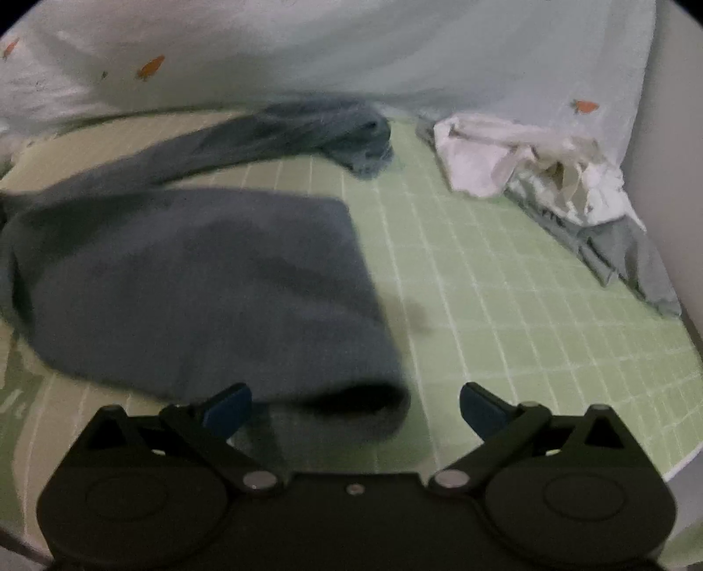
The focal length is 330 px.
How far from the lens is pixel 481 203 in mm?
375

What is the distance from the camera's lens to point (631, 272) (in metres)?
0.334

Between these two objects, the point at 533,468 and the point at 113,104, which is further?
the point at 113,104

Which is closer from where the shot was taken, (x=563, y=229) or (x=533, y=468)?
(x=533, y=468)

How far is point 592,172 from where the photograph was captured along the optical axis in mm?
296

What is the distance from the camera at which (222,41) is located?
0.352 meters

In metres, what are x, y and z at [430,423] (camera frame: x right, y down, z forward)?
(0.047, 0.076, 0.195)

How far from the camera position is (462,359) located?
22.8 cm

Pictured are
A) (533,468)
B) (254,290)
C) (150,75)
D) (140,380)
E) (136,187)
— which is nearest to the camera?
(533,468)

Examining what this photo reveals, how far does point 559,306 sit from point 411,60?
445mm

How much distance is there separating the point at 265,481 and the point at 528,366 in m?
0.238

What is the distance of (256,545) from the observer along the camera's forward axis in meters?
0.038

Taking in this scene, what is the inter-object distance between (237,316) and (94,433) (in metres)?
0.156

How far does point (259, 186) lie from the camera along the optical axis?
12.72 inches

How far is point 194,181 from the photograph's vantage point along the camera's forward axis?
1.023ft

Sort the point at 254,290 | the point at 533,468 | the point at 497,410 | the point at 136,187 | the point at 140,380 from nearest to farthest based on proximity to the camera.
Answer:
the point at 533,468
the point at 497,410
the point at 140,380
the point at 254,290
the point at 136,187

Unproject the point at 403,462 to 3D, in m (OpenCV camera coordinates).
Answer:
(0.028, 0.094, 0.177)

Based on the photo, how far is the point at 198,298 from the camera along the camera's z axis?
0.713ft

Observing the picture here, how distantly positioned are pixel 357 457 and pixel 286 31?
0.547 meters

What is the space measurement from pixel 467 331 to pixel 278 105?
0.381 metres

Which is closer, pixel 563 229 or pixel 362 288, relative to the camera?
pixel 362 288

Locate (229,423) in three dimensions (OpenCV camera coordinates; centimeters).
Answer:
(-4.6, 4.3, 10.5)

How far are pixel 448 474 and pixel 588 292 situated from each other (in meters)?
0.359
